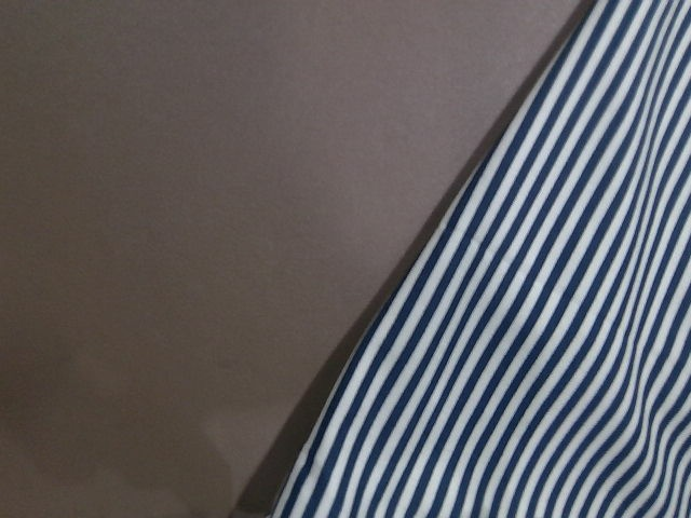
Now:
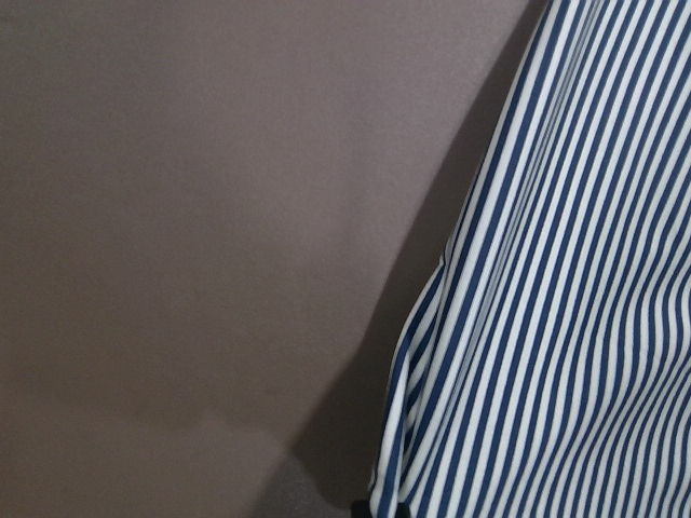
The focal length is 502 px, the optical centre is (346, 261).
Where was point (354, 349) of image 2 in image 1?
[330, 329]
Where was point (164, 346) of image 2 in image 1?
[102, 291]
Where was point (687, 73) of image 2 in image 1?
out of view
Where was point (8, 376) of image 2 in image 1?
out of view
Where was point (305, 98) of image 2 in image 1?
[314, 18]
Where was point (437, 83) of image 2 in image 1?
[479, 26]
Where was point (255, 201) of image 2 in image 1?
[236, 133]
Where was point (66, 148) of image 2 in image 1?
[17, 34]
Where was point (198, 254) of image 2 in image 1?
[158, 186]
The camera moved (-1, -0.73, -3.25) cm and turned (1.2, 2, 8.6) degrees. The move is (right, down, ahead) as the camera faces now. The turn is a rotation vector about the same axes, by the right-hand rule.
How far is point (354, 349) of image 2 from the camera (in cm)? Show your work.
In image 1: (330, 329)
Lens distortion: small
With the camera's turn undone = (330, 329) rotated by (-1.2, -2, -8.6) degrees = (324, 343)
Shift in x = 324 - 354 = -30 px
Pixels from centre = 324 - 346 = -22 px
Depth = (focal length * move right - pixels from centre * move ahead) / shift = (502 * (-1) - (-22) * (-3.25)) / (-30) = (-502 - 71.5) / (-30) = -573.5 / (-30) = 19.1 cm
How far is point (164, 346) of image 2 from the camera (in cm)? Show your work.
In image 1: (102, 291)
Lens distortion: small
With the camera's turn undone = (102, 291) rotated by (-1.2, -2, -8.6) degrees = (88, 340)
Shift in x = 88 - 164 = -76 px
Pixels from centre = 88 - 346 = -258 px
Depth = (focal length * move right - pixels from centre * move ahead) / shift = (502 * (-1) - (-258) * (-3.25)) / (-76) = (-502 - 838.5) / (-76) = -1340.5 / (-76) = 17.6 cm
